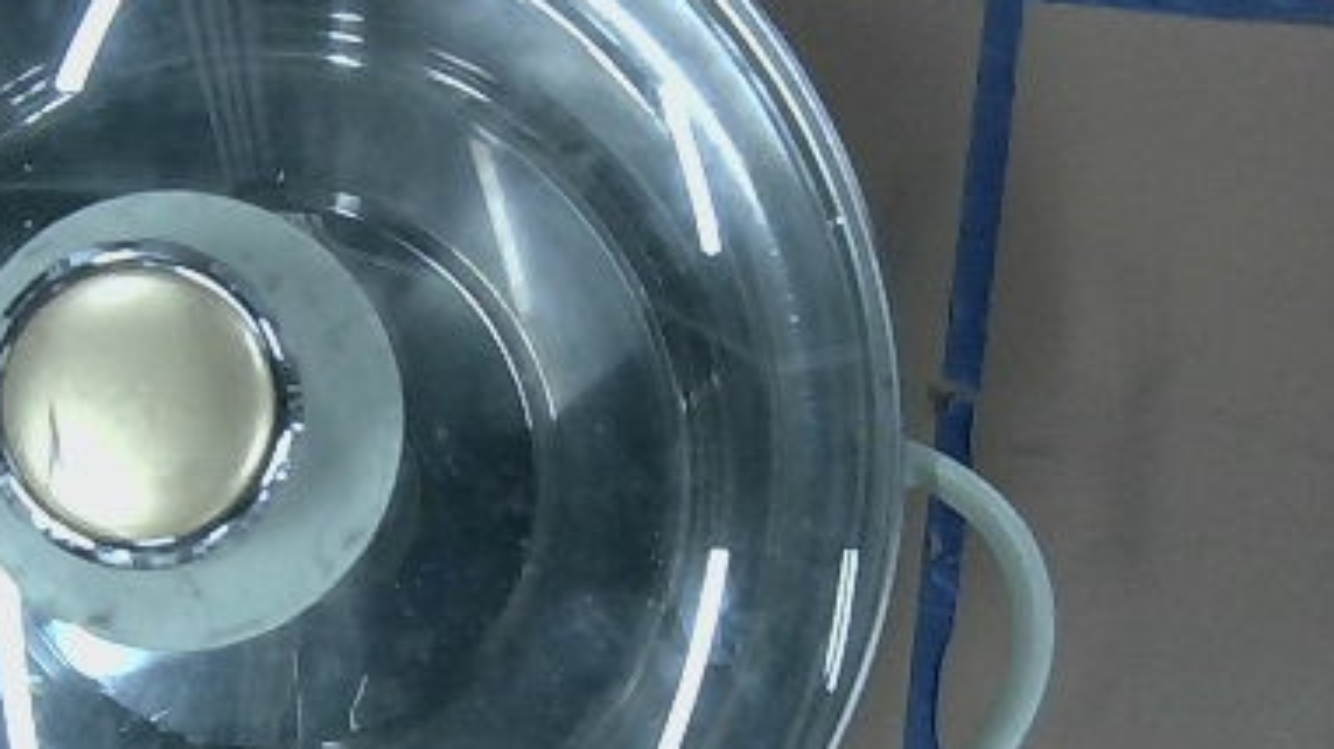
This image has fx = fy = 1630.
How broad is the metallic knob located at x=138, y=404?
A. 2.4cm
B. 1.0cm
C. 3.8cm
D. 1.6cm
C
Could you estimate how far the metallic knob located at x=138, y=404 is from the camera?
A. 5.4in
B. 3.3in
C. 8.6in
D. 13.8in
C
